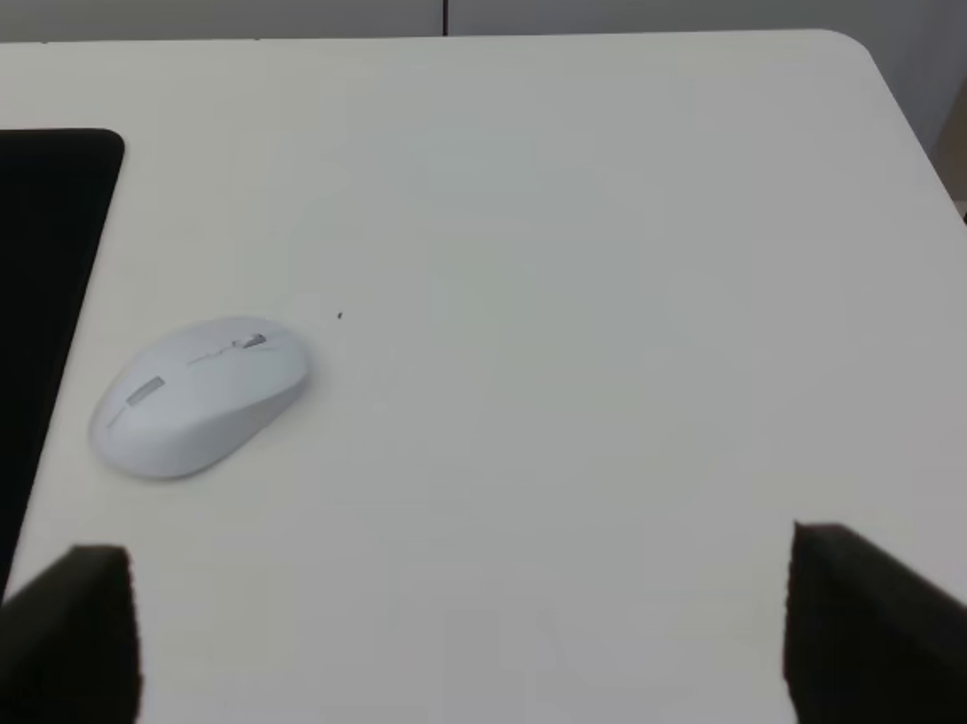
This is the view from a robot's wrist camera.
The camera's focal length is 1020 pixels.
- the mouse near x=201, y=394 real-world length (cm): 9.8
